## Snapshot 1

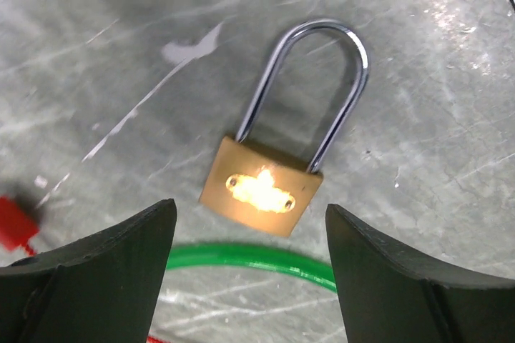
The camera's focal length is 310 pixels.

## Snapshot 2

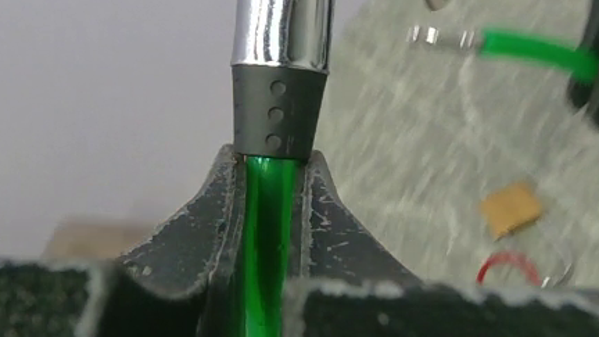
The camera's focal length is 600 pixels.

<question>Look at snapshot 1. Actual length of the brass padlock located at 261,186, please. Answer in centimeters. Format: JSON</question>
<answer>{"result_cm": 11.3}</answer>
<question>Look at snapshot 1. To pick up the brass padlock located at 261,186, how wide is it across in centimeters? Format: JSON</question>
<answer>{"result_cm": 4.7}</answer>
